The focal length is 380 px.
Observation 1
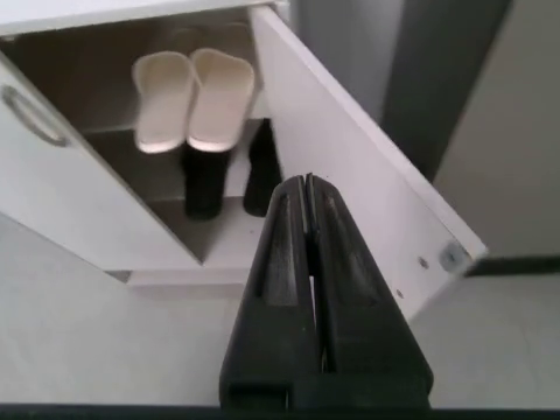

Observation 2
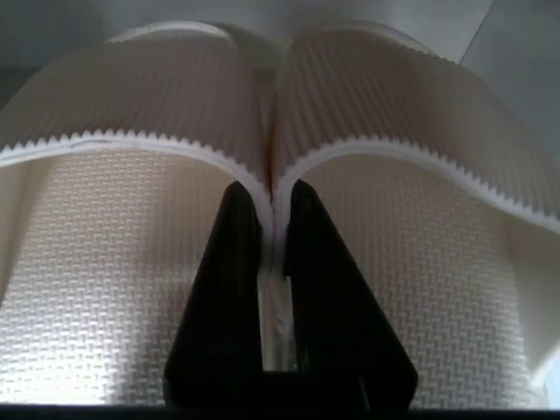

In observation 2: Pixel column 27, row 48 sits 23cm from the camera.
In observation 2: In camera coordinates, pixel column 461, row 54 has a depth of 25cm.
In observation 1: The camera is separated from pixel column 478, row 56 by 39cm.
